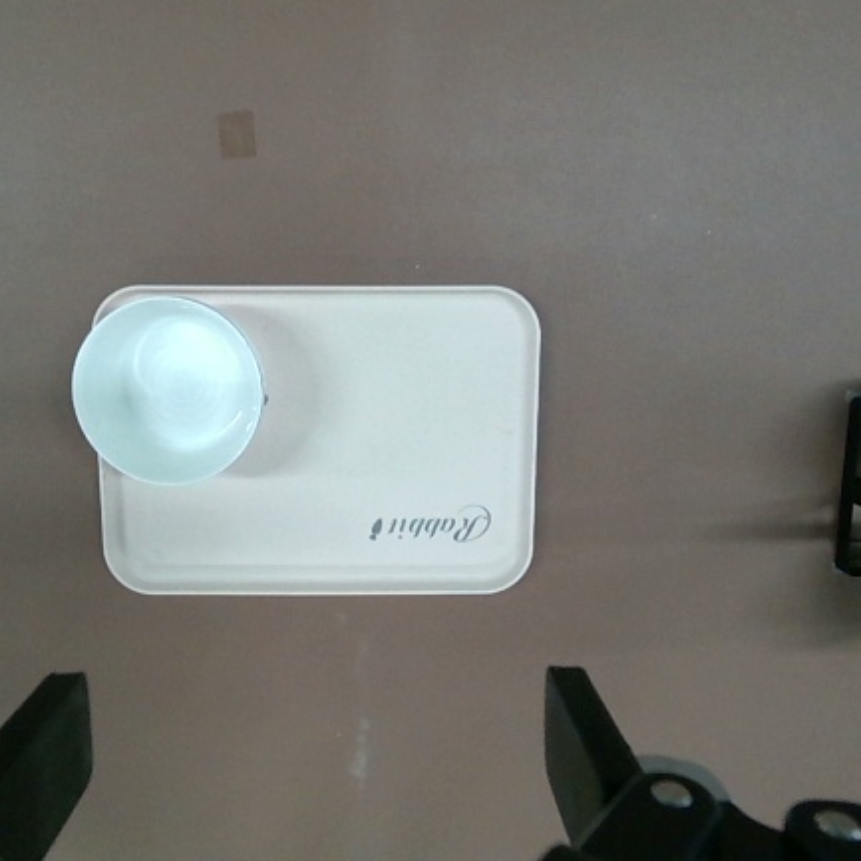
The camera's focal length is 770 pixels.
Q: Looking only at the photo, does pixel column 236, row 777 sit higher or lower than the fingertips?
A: Lower
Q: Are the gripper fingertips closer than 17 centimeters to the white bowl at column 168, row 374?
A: No
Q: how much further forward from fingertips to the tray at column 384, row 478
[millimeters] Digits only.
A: 388
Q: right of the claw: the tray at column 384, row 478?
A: Yes
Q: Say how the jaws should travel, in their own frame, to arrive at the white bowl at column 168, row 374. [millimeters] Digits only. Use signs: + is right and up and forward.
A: [-127, 42, 364]
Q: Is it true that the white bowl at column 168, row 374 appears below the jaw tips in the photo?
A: No
